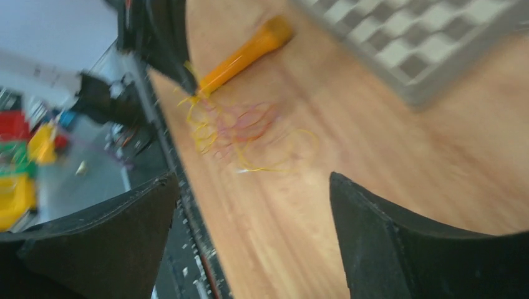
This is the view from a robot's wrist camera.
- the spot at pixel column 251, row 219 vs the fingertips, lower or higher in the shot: Lower.
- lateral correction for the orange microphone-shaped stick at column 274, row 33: Right.
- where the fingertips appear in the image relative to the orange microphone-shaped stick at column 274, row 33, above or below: Below.
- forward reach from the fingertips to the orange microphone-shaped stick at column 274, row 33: 343 mm.
